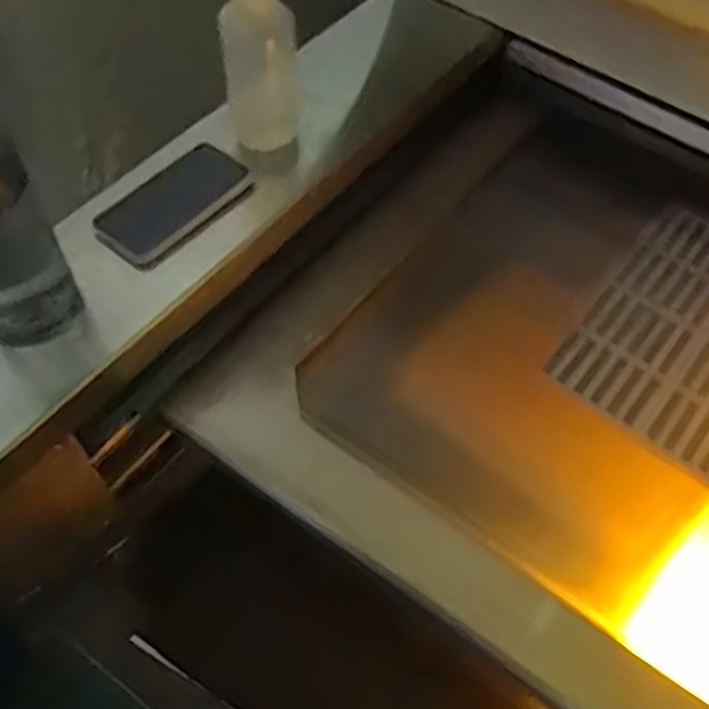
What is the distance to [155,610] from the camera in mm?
1260

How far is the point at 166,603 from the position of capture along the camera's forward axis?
124.6 cm

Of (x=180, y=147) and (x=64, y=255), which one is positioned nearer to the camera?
(x=64, y=255)

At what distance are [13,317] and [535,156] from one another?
704 millimetres

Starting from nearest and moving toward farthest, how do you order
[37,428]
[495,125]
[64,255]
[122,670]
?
[37,428] < [64,255] < [495,125] < [122,670]

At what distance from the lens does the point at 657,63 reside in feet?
3.198

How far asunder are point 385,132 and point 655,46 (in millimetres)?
401

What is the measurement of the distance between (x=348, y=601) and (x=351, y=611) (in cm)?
1.7

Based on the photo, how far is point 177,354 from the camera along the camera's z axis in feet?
2.496

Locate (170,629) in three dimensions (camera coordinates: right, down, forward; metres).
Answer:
(-0.316, 0.473, 1.229)

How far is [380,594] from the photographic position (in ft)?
3.647

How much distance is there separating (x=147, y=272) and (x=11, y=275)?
0.117m

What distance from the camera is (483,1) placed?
3.001 ft

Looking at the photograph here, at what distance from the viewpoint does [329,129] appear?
3.348ft

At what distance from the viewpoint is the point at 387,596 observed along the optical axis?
110.6 cm

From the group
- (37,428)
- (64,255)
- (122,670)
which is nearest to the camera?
(37,428)

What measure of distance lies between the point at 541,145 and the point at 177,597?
92.9 centimetres

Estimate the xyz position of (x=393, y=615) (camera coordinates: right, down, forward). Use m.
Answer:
(0.059, 0.401, 1.089)

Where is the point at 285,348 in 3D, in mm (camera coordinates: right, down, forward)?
(-74, -5, 778)

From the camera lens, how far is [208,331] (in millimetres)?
772

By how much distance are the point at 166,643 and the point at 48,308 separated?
0.769m

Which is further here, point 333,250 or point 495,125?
point 495,125
